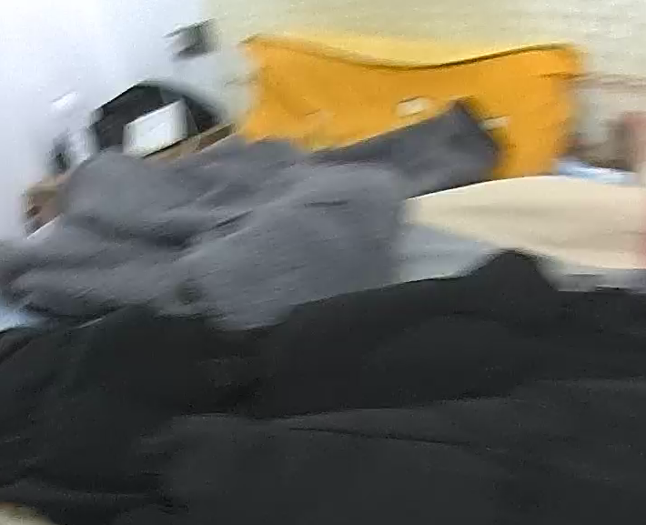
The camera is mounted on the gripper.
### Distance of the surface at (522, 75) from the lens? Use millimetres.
831 mm

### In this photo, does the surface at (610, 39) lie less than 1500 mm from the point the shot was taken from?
Yes

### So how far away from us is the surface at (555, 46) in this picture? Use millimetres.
828 mm

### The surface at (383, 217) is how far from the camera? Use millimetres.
556 mm

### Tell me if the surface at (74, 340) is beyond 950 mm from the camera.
No

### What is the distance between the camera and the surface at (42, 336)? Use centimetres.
43.7 cm

